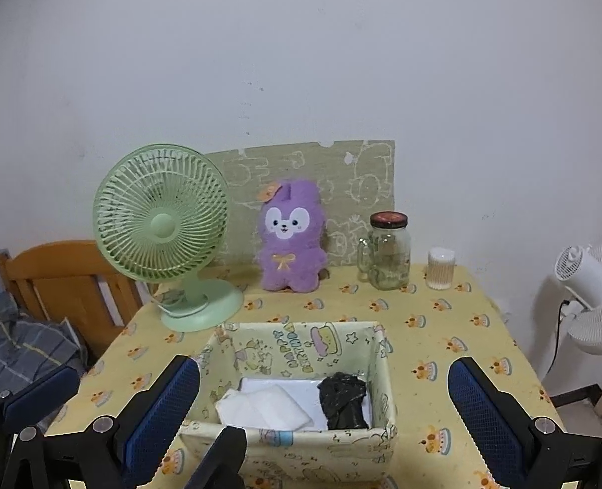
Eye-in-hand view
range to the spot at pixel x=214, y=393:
302 mm.
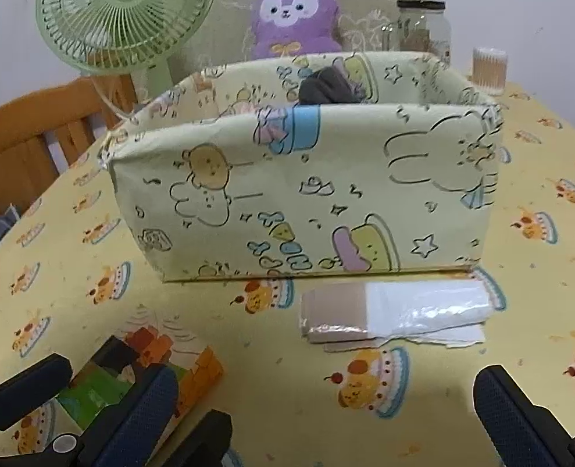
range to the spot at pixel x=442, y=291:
160 mm.
